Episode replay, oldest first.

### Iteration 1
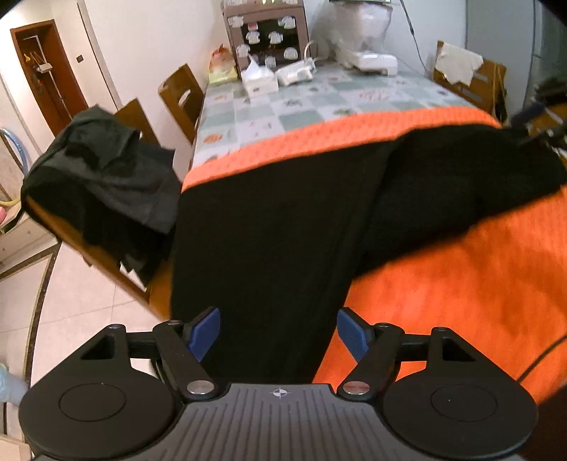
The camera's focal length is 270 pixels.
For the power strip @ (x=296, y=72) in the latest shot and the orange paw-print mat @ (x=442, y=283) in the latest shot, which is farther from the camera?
power strip

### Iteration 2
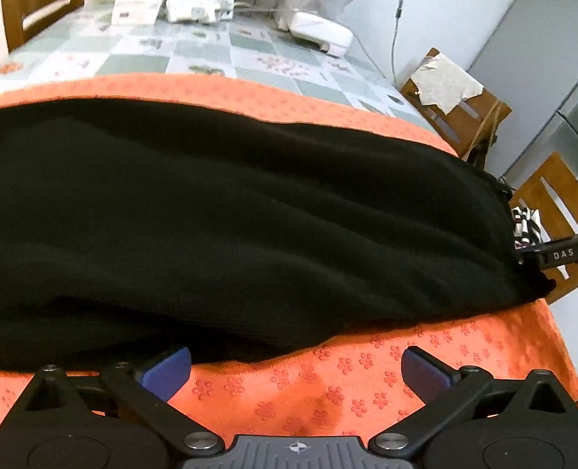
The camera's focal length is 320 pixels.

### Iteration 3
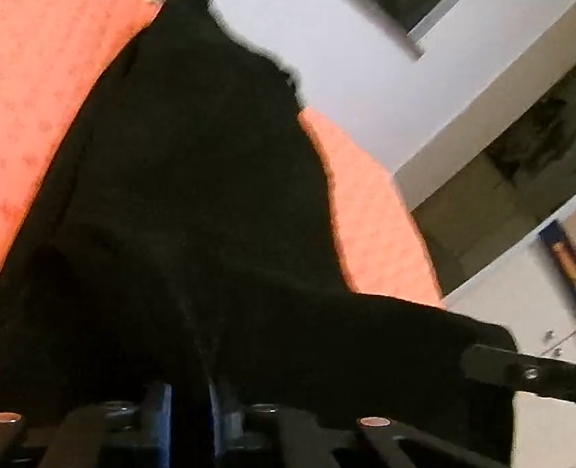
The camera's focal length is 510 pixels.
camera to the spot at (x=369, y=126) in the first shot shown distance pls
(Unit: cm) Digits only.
47.4
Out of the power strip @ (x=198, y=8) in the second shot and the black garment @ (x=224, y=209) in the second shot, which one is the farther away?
power strip
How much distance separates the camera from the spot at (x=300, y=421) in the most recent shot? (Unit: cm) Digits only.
9.4
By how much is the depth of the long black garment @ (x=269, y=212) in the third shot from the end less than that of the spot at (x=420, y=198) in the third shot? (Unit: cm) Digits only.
221.0
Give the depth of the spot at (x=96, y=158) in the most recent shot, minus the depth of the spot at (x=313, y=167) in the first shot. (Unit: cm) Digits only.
-11.3
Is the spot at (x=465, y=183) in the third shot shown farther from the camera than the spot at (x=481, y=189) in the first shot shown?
yes
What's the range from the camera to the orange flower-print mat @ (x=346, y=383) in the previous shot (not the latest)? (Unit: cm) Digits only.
18.4
